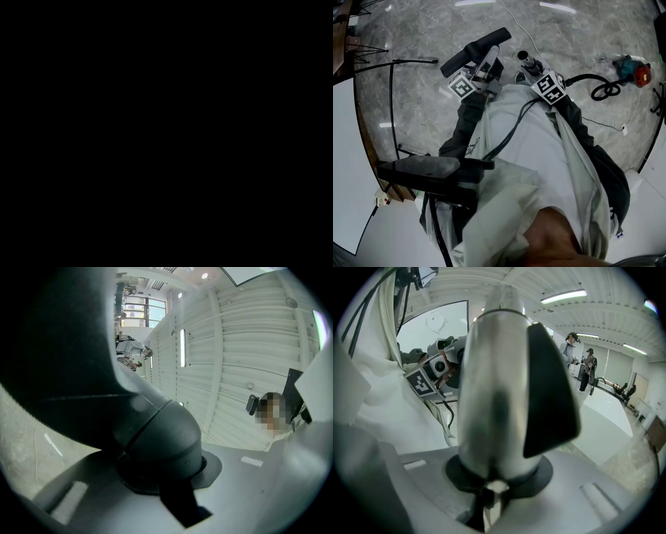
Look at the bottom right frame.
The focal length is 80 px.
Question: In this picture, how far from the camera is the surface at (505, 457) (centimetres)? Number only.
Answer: 5.9

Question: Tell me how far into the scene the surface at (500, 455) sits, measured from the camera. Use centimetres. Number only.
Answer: 6.0

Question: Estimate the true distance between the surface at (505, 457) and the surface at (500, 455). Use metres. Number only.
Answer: 0.004

